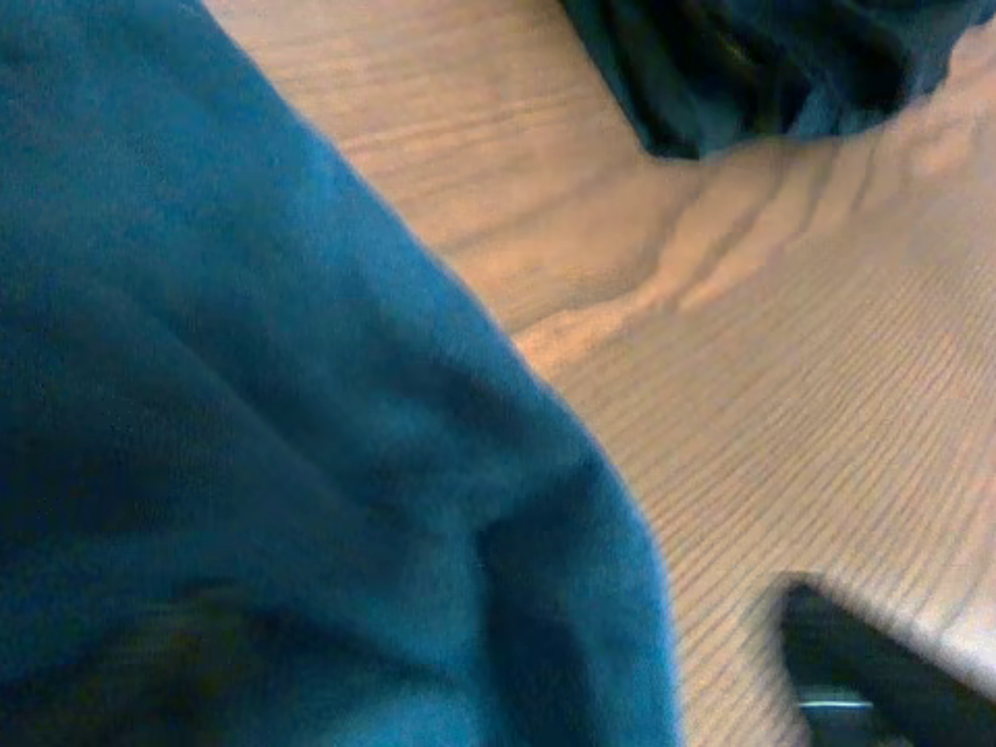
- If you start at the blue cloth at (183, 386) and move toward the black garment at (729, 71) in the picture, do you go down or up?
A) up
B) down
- A) up
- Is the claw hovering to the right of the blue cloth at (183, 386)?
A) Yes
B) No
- A) Yes
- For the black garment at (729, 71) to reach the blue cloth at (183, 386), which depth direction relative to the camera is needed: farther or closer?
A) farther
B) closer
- B) closer
